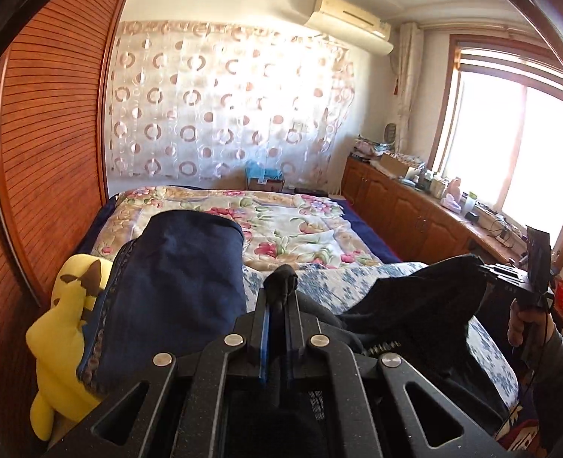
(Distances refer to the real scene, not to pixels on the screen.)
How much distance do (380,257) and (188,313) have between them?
100.8 centimetres

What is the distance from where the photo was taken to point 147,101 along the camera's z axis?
4.642 ft

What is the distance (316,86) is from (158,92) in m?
1.33

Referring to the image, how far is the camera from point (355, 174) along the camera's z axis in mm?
2062

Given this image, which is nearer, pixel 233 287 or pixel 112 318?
pixel 112 318

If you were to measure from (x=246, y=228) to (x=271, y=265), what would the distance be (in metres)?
0.29

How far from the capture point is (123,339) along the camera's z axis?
0.17 m

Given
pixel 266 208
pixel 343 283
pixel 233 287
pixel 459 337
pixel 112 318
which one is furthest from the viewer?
pixel 266 208

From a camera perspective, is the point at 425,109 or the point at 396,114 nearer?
the point at 425,109

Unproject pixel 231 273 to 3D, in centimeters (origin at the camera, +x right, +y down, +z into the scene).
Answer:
(-6.3, 5.5, 28.5)

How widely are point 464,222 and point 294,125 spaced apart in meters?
1.54

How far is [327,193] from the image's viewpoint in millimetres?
2247

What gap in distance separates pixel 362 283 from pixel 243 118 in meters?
1.74

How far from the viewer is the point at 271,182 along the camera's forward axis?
6.152ft

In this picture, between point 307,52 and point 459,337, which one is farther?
point 307,52

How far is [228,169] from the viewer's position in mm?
1933

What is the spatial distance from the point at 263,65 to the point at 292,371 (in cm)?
203.2

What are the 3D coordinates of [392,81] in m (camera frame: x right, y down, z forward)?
(1.145, -1.531, 1.818)

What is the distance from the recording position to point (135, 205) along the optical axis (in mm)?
974

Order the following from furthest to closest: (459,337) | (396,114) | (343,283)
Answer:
(396,114)
(343,283)
(459,337)

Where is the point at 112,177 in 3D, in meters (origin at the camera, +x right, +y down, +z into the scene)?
(-1.498, -0.474, 1.622)

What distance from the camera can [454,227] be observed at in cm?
114.8

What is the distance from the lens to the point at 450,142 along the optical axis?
1.45 m
